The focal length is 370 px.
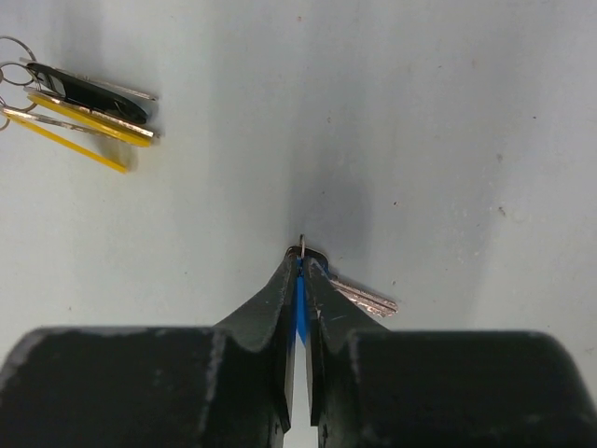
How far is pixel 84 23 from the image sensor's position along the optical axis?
0.164 meters

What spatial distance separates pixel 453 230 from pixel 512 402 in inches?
4.82

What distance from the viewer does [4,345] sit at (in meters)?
0.206

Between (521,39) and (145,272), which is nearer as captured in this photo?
(521,39)

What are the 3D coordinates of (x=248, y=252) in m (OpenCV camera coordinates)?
(-0.024, 0.012, 0.165)

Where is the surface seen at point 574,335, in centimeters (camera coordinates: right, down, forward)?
(10.6, 4.3, 14.1)

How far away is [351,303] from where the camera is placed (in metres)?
0.097

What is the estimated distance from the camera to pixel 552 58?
12.8 centimetres

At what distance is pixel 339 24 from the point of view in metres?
0.142

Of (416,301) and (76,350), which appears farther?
(416,301)

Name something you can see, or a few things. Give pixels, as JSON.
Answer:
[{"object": "blue-capped key", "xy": [300, 313]}]

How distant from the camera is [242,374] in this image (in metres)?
0.041

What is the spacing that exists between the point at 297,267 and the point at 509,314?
0.289 ft

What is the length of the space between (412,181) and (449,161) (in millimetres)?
15

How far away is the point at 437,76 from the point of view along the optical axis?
0.137 m

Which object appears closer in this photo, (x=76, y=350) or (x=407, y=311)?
(x=76, y=350)

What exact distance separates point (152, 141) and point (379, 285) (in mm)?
120

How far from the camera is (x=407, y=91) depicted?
5.52 inches
